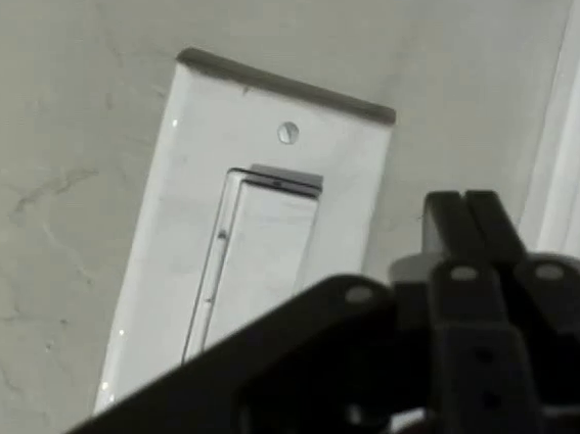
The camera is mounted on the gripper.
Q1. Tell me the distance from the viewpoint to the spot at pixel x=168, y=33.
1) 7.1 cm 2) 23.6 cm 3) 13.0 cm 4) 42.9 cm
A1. 2

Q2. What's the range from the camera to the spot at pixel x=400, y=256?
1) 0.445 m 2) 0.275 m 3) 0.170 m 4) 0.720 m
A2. 2

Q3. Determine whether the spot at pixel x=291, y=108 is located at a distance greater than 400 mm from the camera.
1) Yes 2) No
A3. 2

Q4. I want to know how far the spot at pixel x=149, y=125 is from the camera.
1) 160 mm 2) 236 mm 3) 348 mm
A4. 2

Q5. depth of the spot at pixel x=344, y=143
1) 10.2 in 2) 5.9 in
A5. 1

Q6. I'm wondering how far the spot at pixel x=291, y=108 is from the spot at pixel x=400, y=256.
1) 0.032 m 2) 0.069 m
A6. 2

